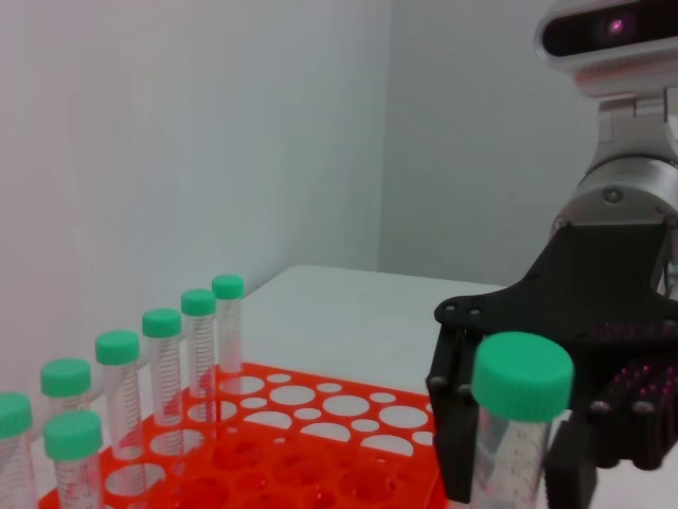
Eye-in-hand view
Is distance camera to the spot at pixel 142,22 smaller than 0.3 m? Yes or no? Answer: No.
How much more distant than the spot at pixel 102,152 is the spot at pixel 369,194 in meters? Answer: 0.565 m.
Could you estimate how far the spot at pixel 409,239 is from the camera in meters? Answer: 1.125 m.
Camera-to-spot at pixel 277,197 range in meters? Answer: 0.755 m.
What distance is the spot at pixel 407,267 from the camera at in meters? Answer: 1.141 m.
